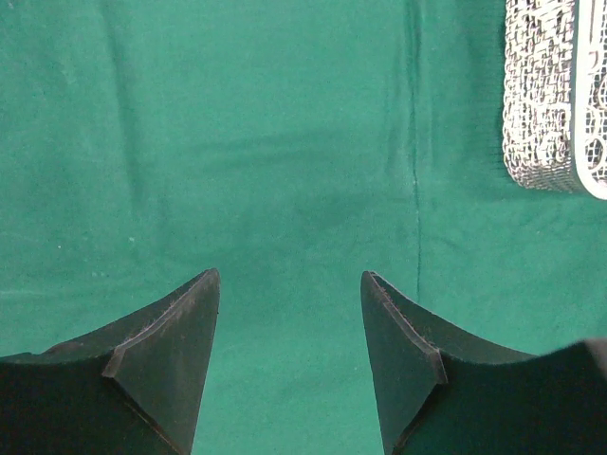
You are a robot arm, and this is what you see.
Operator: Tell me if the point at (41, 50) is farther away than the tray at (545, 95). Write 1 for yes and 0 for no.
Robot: 0
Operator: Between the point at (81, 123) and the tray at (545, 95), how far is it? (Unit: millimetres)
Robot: Somewhere around 290 mm.
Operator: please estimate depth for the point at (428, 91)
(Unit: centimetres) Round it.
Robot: Depth: 24 cm.
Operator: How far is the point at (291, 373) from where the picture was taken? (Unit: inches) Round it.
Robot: Estimated at 10 in.
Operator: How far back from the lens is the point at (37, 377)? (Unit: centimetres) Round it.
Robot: I'd estimate 5 cm.
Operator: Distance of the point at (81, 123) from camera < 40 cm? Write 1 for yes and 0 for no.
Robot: 1
